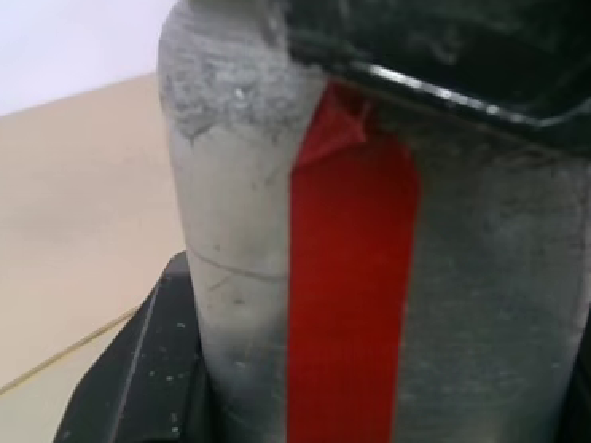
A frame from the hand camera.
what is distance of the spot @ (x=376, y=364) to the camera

0.056 metres

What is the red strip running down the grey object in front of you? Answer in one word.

Tape

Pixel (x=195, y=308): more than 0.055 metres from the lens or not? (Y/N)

Y

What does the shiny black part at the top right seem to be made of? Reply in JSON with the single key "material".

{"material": "plastic"}

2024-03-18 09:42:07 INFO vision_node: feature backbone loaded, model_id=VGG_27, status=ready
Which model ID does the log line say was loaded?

VGG_27

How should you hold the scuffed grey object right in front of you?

Steadily, without squeezing too hard

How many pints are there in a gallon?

8 pints

